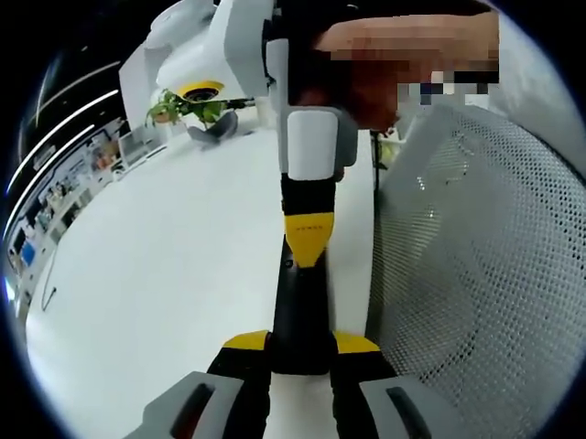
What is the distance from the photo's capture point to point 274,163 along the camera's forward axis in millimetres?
338

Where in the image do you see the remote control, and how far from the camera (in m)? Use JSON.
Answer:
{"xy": [300, 302], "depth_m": 0.119}

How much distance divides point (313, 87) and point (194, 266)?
0.629 feet

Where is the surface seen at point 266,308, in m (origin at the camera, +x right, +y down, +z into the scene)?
(-0.028, 0.058, 0.144)

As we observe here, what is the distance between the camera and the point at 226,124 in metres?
0.53

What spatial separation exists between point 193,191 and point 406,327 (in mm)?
359

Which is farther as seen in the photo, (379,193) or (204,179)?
(204,179)

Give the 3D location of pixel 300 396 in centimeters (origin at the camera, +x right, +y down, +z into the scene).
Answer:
(-0.1, 10.3, 9.3)

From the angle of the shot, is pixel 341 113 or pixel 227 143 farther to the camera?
pixel 227 143

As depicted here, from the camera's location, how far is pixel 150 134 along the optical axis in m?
1.83

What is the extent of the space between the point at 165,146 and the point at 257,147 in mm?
694

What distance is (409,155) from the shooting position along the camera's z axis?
18.3cm

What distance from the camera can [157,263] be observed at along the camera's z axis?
0.19 meters

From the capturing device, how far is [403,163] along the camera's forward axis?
194 mm

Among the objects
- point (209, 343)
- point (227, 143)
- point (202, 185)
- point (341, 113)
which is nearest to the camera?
point (341, 113)

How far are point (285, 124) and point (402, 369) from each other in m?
0.16

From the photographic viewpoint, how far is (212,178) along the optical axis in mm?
325

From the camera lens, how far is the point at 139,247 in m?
0.21
